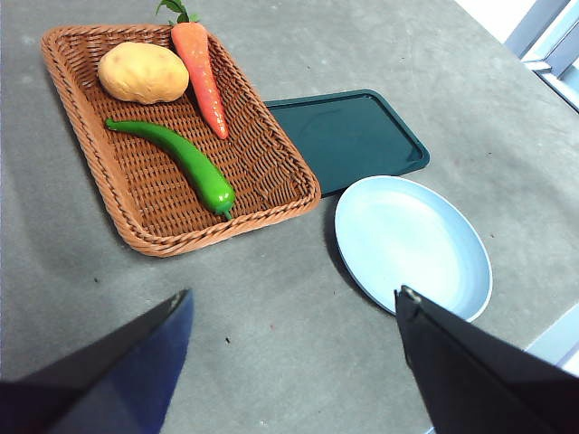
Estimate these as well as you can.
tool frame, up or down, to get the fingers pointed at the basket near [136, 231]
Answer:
down
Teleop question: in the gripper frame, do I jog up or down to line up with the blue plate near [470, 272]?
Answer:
down
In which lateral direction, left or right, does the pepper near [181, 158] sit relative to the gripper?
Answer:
left
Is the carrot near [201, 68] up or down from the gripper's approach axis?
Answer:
up
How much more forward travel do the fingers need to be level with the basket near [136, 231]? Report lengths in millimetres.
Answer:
180
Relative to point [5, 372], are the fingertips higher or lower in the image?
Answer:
higher
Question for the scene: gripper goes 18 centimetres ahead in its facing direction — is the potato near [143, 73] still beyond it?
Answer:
yes
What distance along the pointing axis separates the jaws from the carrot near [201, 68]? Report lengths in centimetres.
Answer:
37.8
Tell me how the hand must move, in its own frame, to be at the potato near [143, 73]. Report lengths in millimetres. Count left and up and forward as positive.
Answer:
[157, 62, 335]
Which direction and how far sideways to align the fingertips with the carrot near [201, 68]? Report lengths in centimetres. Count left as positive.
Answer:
10.7
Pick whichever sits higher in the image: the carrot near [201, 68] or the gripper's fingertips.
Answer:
the carrot near [201, 68]
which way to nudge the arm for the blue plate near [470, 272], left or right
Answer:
right
